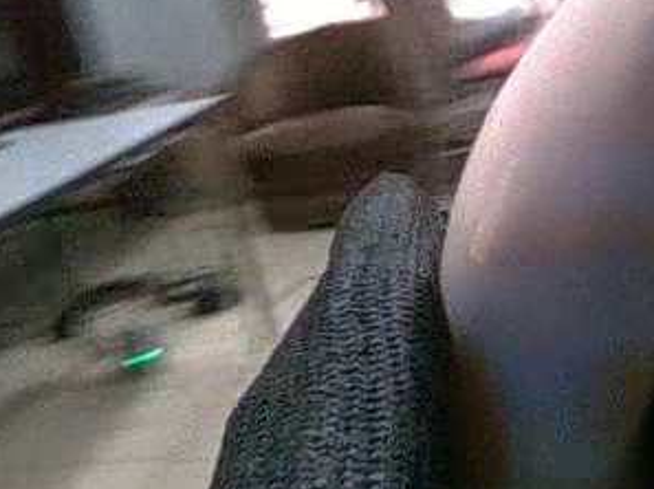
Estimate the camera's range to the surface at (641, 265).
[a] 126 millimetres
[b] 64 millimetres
[b] 64 millimetres

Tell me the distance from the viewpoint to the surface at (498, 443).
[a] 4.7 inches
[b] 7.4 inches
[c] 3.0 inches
[c] 3.0 inches

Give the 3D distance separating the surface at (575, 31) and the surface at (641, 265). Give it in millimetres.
18 millimetres

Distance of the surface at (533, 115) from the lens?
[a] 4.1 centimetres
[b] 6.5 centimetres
[b] 6.5 centimetres

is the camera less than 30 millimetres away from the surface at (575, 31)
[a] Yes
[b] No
[b] No

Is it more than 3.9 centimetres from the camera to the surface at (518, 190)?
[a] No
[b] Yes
[b] Yes

